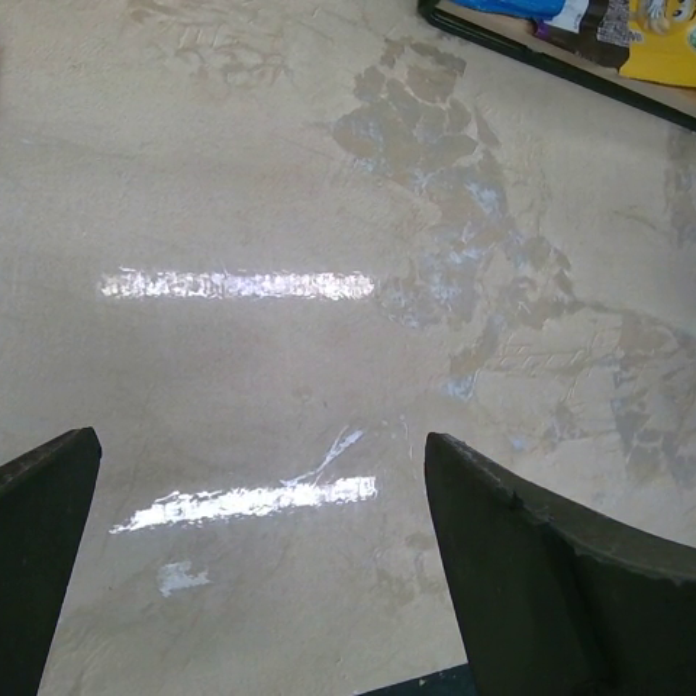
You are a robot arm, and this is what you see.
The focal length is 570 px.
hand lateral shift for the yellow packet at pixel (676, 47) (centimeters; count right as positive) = 22.9
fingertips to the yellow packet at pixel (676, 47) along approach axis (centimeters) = 25.9
